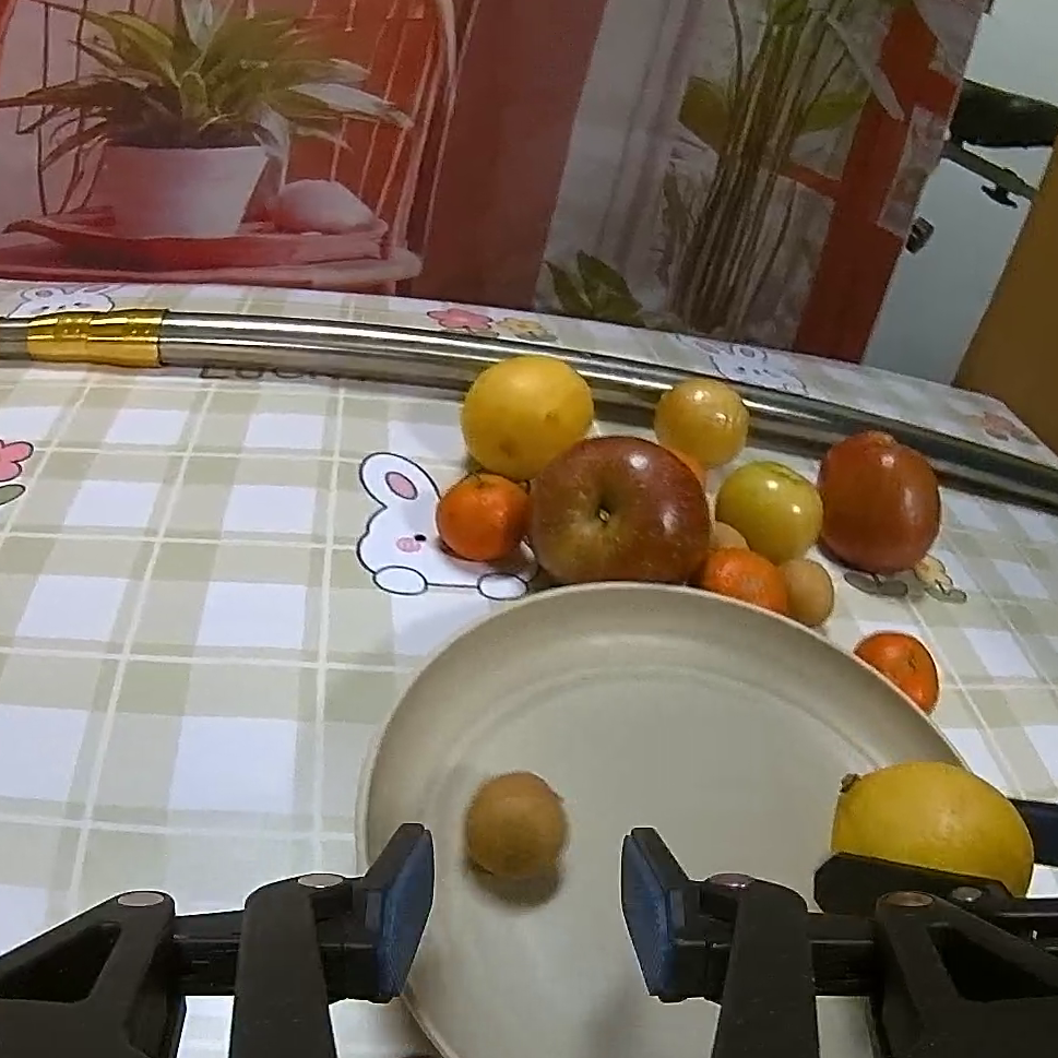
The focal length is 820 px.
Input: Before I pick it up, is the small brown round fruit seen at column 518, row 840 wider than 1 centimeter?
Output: yes
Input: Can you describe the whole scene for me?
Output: A two-fingered black gripper reaches over a pale round plate holding a small brown round fruit, while another gripper at the right holds a yellow lemon-like fruit. Behind the plate, a pile of fruit in red, orange, yellow and green sits on a checked tablecloth with cartoon bunnies. A metal tube runs across the table, and a backdrop printed with potted plants hangs behind it.
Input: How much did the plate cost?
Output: Can't tell from the photo.
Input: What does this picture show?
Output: It shows robot grippers working around a plate and an assortment of fruit on a table with a checked, bunny-patterned cloth.
